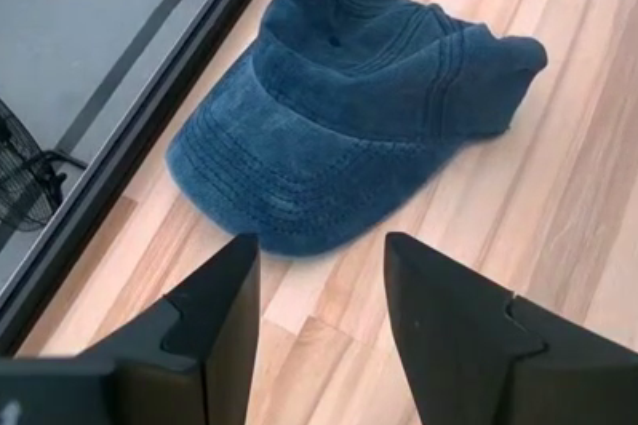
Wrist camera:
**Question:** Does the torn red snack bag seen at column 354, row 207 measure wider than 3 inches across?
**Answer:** This image doesn't seem to have a torn red snack bag in it.

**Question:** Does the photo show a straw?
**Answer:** No

